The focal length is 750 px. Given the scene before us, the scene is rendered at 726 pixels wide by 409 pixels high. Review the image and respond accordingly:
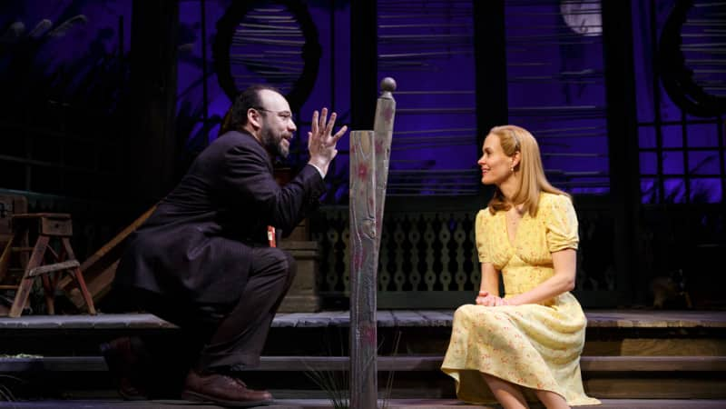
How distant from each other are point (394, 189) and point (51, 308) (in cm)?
309

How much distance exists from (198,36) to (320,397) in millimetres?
5808

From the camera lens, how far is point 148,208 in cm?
688

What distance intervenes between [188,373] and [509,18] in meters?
5.04

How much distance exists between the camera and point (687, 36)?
22.5 feet

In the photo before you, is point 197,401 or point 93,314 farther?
point 93,314

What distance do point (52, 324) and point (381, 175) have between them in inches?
90.0

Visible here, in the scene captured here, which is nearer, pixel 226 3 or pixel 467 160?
pixel 467 160

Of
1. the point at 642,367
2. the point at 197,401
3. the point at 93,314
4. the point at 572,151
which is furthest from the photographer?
the point at 572,151

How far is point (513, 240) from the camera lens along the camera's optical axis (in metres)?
3.47

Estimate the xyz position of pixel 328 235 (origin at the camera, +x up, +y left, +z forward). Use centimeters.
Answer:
(-30, 33, 711)

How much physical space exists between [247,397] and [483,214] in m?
1.41

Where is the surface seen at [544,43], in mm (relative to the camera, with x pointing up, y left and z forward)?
(1474, -1657, 6871)

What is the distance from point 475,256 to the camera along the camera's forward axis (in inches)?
266

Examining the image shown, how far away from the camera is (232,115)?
328 centimetres

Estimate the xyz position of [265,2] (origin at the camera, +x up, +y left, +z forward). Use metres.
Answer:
(2.01, 0.97, 7.48)

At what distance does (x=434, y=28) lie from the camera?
700 centimetres

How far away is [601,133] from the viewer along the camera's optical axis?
674cm

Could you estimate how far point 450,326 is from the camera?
420 cm

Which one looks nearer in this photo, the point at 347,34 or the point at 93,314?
the point at 93,314

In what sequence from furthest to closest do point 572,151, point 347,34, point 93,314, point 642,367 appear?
point 347,34 → point 572,151 → point 93,314 → point 642,367

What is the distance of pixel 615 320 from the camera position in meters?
4.13

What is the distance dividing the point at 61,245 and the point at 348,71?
3.45 m
